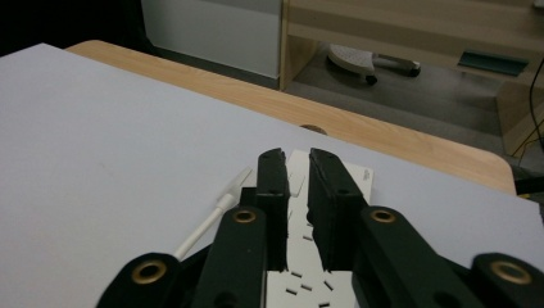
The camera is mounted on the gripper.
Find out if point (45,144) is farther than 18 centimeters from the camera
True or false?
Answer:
true
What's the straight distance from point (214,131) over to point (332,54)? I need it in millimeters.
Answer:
Roughly 1577 millimeters.
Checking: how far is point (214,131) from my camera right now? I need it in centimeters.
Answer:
Maybe 35.6 centimeters.
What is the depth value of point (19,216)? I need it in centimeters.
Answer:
Maybe 25.7 centimeters.
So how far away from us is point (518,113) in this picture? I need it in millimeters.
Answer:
It's 1304 millimeters away.
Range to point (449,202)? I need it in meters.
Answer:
Depth: 0.283 meters.
